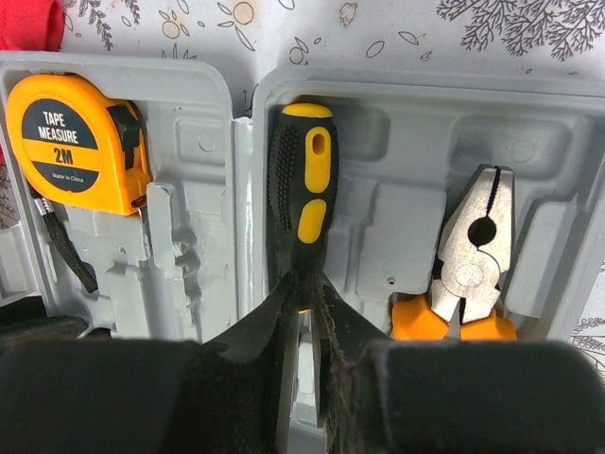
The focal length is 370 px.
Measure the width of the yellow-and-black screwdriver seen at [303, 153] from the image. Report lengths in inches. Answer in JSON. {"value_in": 1.0}
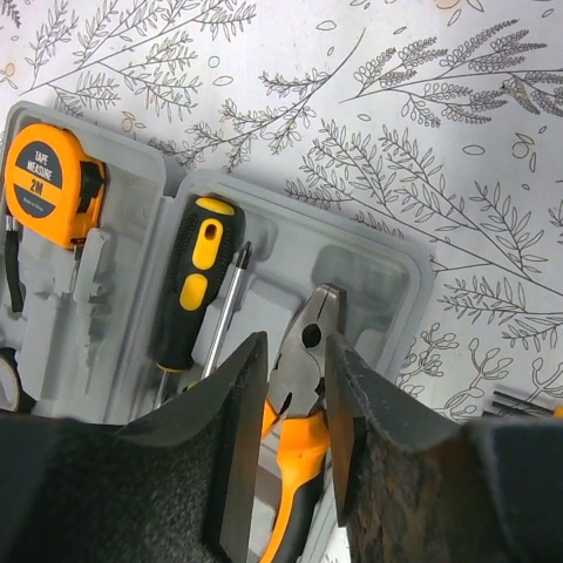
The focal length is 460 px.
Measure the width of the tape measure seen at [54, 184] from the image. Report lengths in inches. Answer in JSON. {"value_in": 2.3}
